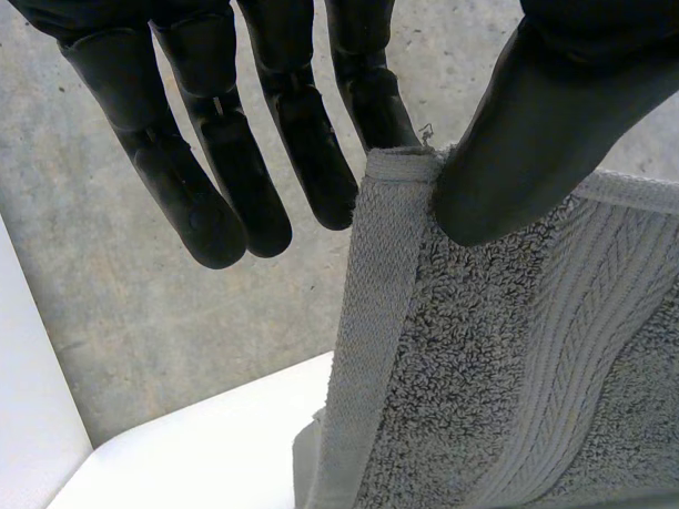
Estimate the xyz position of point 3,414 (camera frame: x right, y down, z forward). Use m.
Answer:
(-0.343, 0.164, 0.440)

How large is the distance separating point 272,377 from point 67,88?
489mm

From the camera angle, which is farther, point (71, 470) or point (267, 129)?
point (267, 129)

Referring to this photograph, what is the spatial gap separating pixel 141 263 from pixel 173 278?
0.049 meters

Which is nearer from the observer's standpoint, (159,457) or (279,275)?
(159,457)

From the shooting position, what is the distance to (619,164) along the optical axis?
0.759m

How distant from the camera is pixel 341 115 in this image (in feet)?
2.180

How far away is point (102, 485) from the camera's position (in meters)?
0.460

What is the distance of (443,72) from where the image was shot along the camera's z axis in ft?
2.278

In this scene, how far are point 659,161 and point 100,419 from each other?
1.006 meters

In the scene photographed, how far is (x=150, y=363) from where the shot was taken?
0.612 m

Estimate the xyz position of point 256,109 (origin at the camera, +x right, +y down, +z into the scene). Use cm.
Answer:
(-12.1, -21.2, 63.8)

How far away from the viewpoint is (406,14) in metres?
0.682

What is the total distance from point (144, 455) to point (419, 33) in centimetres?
70.7

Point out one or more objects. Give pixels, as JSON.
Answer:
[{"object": "towel", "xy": [484, 358]}]

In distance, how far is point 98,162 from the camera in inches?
23.57

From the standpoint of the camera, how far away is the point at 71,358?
594 millimetres
